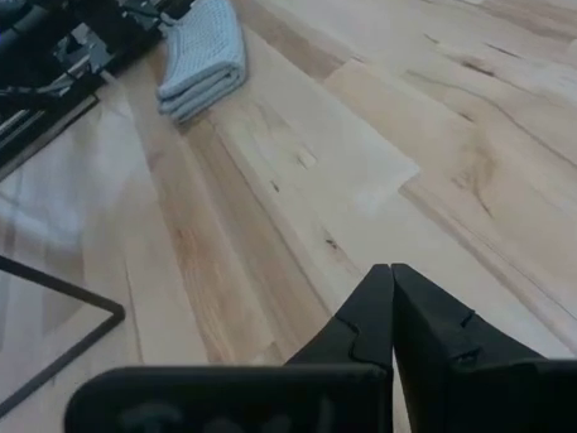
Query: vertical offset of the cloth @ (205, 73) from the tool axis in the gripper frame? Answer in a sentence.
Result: The gripper's vertical error to the cloth @ (205, 73), expressed in its own frame, is 4 centimeters up.
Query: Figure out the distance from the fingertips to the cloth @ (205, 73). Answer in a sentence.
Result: Distance from the claw tips to the cloth @ (205, 73) is estimated at 37 centimeters.
